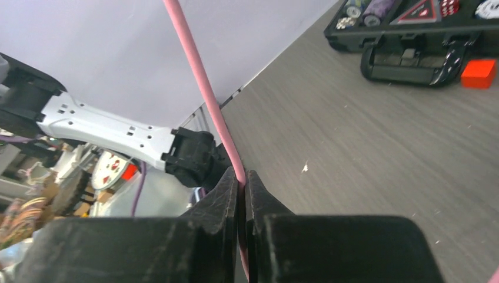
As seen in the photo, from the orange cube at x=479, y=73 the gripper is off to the left.
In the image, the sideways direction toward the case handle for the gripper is right.
